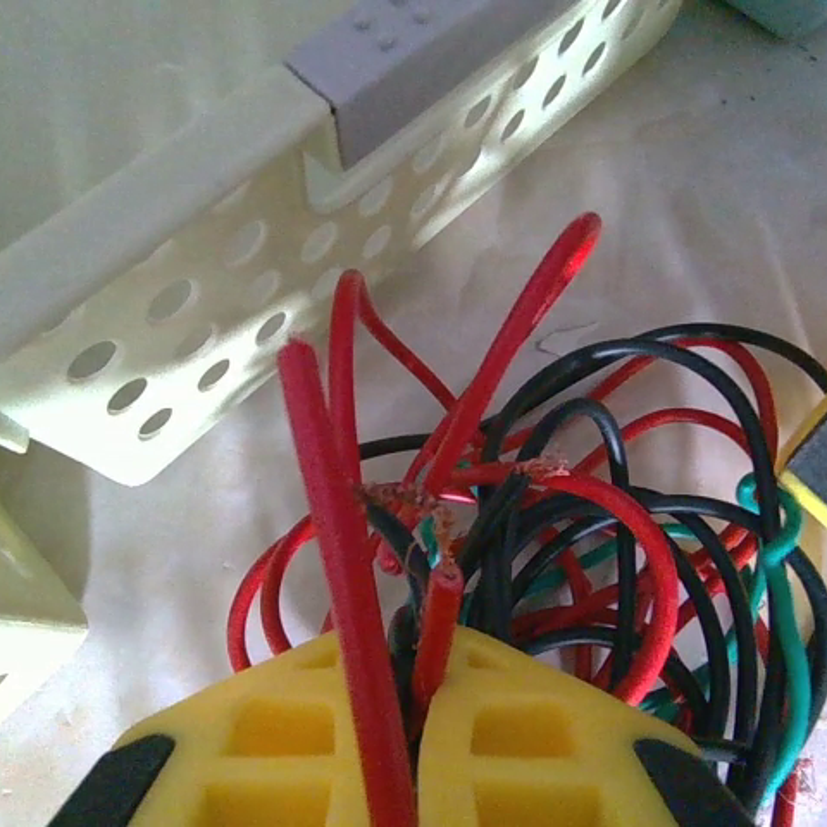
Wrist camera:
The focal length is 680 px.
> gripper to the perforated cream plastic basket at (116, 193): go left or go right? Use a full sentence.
In this image, the perforated cream plastic basket at (116, 193) sits on the gripper's left.
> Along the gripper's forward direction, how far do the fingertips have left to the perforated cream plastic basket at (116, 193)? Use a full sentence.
The fingertips would draw even with the perforated cream plastic basket at (116, 193) after a forward move of 1.2 centimetres.
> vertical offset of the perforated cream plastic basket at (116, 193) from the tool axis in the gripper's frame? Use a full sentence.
The up/down move of the end effector in its own frame that lines it up with the perforated cream plastic basket at (116, 193) is 6.1 centimetres up.
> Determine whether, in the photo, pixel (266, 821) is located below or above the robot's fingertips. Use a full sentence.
In the photo, pixel (266, 821) is below the robot's fingertips.
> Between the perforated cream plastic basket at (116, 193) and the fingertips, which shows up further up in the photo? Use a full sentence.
The perforated cream plastic basket at (116, 193) is further up in the photo.
